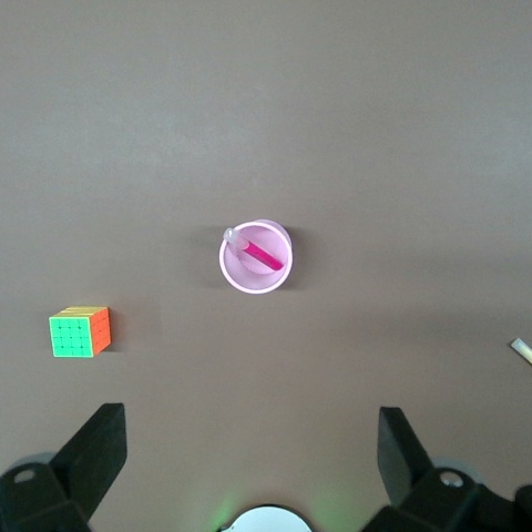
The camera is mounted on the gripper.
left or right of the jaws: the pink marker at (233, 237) left
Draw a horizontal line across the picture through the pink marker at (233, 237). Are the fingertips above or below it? below
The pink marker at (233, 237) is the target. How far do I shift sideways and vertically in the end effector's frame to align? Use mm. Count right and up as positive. (-45, 70)
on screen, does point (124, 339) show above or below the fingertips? above
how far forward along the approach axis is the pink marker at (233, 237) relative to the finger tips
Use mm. 362
